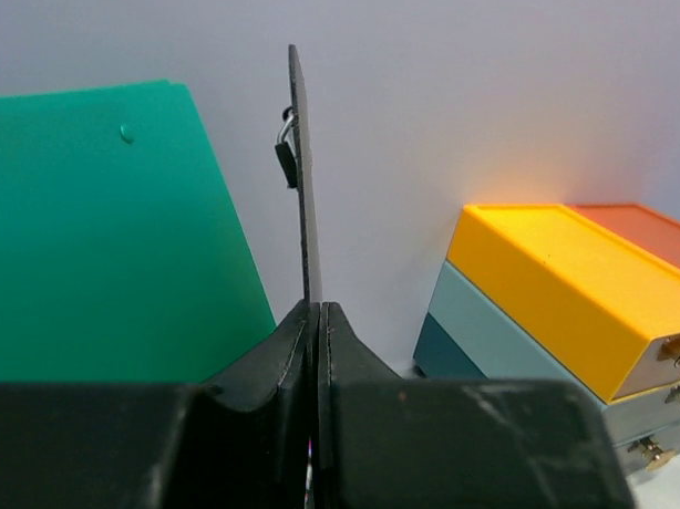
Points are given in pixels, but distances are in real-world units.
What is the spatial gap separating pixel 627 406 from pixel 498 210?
231mm

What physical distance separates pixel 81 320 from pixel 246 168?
204 mm

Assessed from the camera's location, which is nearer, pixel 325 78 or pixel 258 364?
pixel 258 364

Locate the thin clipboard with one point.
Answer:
(305, 189)

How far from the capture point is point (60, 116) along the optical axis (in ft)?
0.600

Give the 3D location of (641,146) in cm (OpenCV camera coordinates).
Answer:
(38.6, -13.8, 55.4)

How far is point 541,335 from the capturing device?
403mm

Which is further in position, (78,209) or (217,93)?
(217,93)

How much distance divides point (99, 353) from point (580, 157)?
540 millimetres

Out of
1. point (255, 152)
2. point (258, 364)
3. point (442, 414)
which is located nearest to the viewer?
point (442, 414)

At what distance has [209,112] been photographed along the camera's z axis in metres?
0.320

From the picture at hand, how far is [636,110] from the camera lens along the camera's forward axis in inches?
20.13

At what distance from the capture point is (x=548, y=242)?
1.448ft

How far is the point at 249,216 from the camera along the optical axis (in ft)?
1.251

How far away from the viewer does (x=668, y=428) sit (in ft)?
1.506

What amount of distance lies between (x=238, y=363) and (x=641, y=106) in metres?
0.601

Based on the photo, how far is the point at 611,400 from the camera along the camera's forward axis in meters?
0.349

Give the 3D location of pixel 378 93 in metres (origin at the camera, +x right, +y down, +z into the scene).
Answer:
(0.032, -0.136, 0.368)
